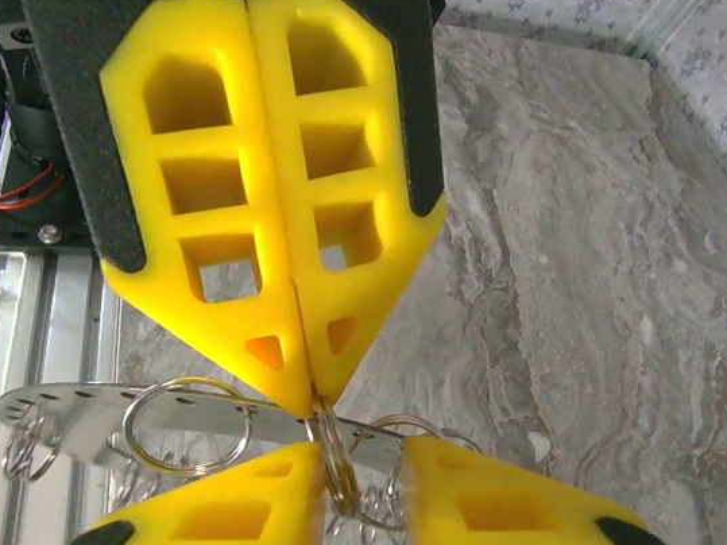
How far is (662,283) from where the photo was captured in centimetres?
52.7

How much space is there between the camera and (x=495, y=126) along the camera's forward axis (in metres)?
0.585

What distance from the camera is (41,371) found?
319 millimetres

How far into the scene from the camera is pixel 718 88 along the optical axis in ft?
2.362

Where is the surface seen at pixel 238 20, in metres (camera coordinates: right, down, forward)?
(-0.016, -0.033, 0.068)

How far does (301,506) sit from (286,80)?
0.186 feet

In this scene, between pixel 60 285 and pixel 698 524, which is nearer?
pixel 60 285

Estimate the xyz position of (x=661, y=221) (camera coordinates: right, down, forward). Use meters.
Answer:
(0.330, -0.056, 0.581)

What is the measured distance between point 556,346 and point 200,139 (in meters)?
0.426

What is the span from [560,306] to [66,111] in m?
0.461

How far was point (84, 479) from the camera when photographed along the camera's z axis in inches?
11.65

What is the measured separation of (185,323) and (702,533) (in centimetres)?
46.2

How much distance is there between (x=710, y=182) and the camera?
656mm

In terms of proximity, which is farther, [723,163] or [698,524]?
[723,163]

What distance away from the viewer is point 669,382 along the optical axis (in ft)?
1.516

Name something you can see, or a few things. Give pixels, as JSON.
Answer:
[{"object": "keyring", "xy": [337, 460]}, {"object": "flat perforated metal strip", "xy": [74, 416]}]

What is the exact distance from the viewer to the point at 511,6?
73.4 centimetres

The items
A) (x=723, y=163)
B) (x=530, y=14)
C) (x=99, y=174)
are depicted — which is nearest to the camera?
(x=99, y=174)
